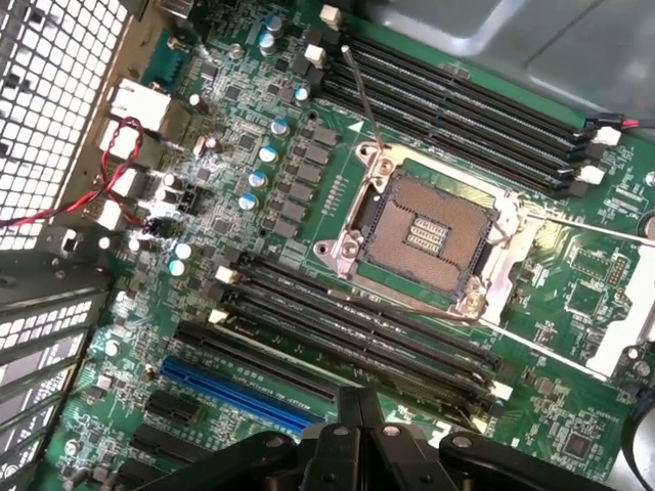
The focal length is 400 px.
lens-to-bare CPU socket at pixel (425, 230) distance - 21.3 cm
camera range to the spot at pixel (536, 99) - 20.8 cm
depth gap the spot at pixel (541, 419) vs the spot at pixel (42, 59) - 7.5 cm
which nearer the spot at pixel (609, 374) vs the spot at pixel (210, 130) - the spot at pixel (609, 374)
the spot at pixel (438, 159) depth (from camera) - 21.1 cm
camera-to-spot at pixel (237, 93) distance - 21.0 cm
